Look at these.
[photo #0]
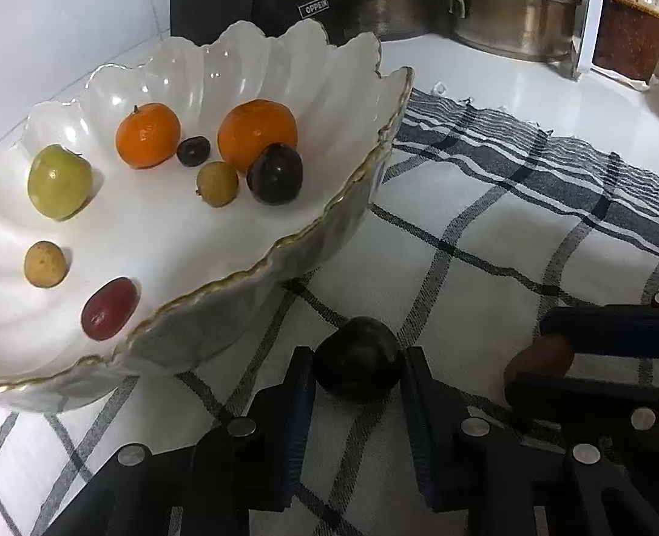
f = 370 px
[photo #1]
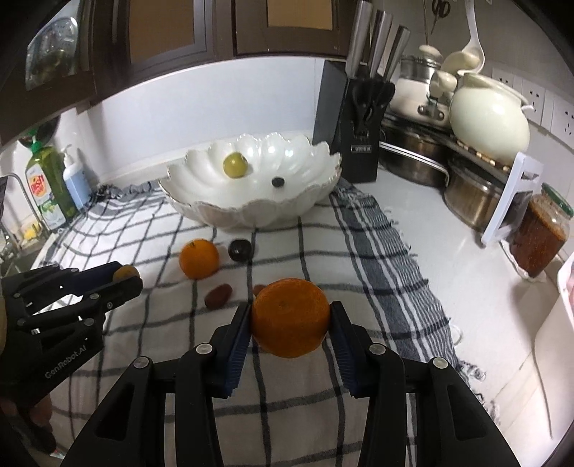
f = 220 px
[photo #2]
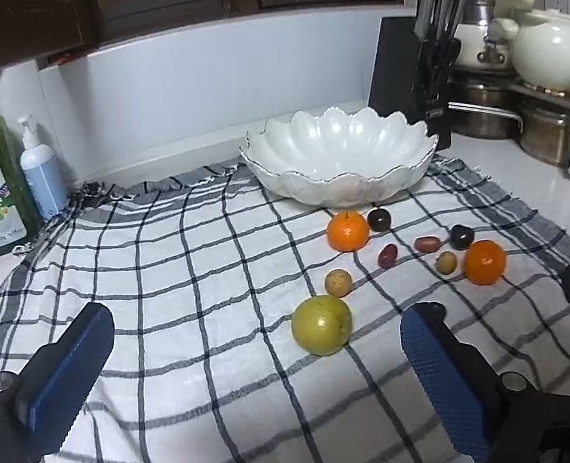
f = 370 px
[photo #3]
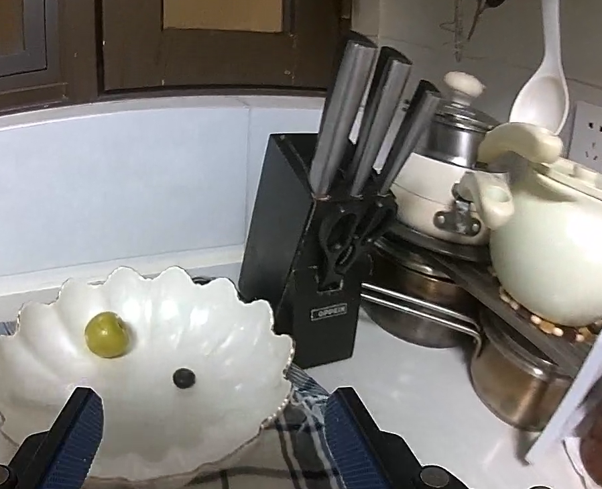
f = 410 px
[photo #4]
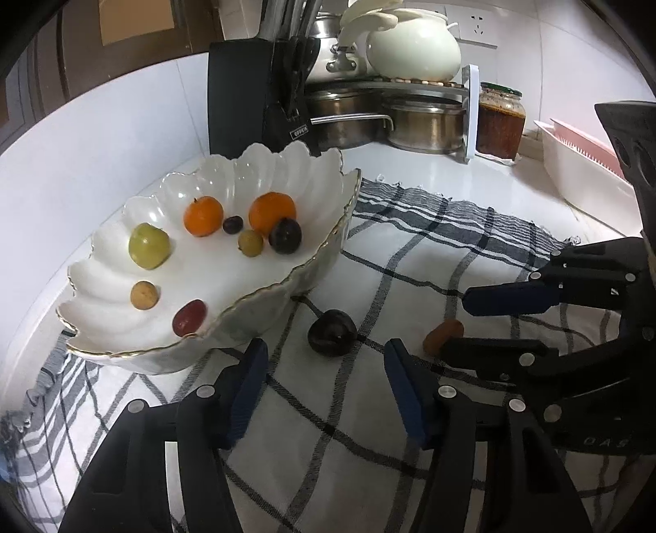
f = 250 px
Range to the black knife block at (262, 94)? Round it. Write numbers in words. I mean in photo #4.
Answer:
Twenty-three centimetres.
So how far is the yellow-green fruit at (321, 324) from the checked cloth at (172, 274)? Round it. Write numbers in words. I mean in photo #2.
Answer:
Twenty centimetres.
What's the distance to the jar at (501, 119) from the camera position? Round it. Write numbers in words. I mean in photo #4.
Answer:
Twenty-nine centimetres.
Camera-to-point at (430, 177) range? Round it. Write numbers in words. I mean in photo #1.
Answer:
Thirty-nine centimetres.
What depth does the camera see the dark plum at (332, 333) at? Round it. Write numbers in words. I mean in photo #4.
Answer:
Fourteen centimetres.
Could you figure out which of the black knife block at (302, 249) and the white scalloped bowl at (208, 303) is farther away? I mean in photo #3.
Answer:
The white scalloped bowl.
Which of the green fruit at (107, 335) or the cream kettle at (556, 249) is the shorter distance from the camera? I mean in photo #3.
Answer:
The cream kettle.
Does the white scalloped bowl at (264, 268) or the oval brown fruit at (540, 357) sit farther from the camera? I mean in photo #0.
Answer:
The oval brown fruit.
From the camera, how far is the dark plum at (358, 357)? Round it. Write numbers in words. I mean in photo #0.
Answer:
Eleven centimetres.
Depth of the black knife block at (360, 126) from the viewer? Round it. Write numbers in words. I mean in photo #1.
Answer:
Thirty-two centimetres.
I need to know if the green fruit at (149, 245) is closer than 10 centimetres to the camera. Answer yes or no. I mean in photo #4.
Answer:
No.
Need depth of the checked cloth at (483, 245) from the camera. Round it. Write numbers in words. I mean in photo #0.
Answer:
Sixteen centimetres.
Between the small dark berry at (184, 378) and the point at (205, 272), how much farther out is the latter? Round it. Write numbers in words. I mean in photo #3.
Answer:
Sixteen centimetres.
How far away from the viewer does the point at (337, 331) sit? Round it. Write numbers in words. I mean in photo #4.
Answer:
Fourteen centimetres.
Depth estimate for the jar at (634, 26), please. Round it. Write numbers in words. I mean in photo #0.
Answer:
Twenty-four centimetres.
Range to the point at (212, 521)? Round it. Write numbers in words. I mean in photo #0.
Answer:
Five centimetres.
